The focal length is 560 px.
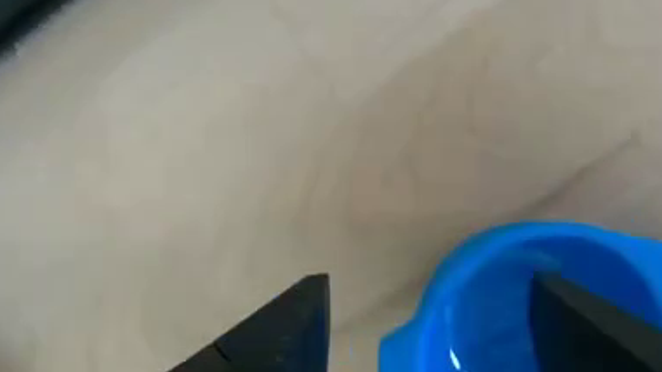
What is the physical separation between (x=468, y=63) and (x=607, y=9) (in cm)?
3.5

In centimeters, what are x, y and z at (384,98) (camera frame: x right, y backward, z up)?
(1.4, -14.2, 2.2)

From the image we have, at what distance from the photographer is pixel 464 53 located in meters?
0.14

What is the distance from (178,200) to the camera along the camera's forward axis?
15.5 centimetres

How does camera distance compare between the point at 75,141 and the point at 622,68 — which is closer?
the point at 622,68

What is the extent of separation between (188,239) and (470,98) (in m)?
0.08

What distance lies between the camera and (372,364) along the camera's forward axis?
0.499ft

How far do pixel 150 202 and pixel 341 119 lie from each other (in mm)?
56

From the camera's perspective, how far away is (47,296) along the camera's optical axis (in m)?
0.17

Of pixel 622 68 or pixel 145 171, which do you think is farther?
pixel 145 171

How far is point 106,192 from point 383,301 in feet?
0.26

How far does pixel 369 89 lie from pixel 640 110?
67 millimetres

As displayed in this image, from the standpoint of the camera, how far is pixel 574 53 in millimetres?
133

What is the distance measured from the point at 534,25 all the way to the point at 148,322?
12.9 cm

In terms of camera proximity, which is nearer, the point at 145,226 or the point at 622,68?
the point at 622,68

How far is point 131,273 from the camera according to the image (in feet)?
0.53

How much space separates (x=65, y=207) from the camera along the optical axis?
160 mm

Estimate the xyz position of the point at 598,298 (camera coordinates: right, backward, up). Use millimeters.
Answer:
(44, -87, -18)

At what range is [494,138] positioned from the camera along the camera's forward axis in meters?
0.14

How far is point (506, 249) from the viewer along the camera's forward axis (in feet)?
0.37

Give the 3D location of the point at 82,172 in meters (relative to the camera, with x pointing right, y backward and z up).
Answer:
(-0.066, -0.158, 0.003)
